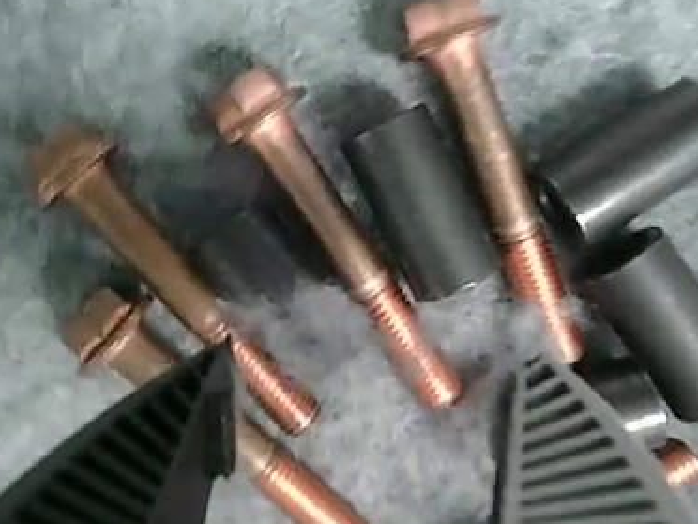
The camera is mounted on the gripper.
the spot at pixel [81, 179] distance from lens (millimeters): 151
camera-to-spot at pixel [265, 119] distance (millimeters): 153
the spot at pixel [167, 153] distance to camera (millimeters): 164
the spot at pixel [378, 502] observed depth (millimeters): 173
distance from the spot at pixel [151, 130] to the spot at pixel [81, 179] (millimeters): 19
